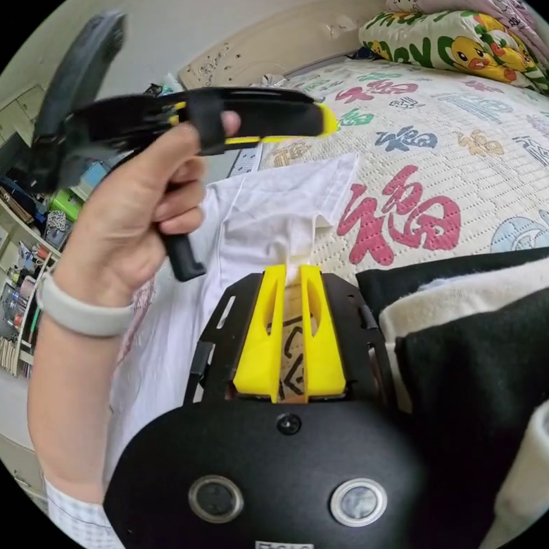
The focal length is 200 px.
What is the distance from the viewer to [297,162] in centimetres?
31.4

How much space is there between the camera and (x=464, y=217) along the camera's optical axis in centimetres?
12.9

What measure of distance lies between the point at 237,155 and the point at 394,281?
525 mm

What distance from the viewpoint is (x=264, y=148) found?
0.424 meters

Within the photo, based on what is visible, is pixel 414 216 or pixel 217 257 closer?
pixel 414 216

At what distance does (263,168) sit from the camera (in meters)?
0.367

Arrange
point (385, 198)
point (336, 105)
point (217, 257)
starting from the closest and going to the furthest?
1. point (385, 198)
2. point (217, 257)
3. point (336, 105)

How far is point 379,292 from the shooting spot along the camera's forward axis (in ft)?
0.443

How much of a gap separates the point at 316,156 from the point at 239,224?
0.576ft

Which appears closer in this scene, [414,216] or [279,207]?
[414,216]

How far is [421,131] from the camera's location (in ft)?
0.670

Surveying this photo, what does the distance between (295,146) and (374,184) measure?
228 millimetres

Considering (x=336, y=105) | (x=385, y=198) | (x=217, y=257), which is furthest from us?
(x=336, y=105)

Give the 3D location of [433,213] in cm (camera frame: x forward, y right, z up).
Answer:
(15.0, 15.2, 5.9)

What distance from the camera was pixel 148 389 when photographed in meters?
0.220

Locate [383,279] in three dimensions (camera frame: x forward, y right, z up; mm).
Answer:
(139, 83, -4)

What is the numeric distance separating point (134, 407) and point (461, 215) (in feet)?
1.529

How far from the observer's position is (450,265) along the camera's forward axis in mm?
117

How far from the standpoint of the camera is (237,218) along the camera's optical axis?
0.279 meters

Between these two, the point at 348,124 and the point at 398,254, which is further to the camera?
the point at 348,124

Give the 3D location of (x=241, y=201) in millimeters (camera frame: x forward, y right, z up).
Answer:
(315, -55, 119)

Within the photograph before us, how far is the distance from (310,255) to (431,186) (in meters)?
0.158

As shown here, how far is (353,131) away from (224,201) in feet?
0.882
